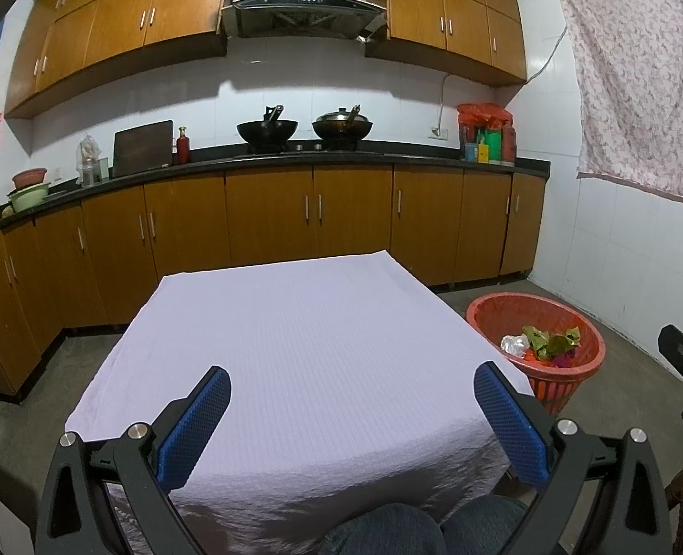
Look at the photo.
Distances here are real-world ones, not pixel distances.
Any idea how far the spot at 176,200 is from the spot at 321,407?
About 114.5 cm.
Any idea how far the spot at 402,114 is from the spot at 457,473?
About 197.5 cm.
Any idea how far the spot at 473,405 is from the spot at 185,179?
About 125.2 cm.
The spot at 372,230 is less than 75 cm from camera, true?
no
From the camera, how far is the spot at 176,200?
108.5 cm.
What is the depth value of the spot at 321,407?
It's 29.4 cm away.
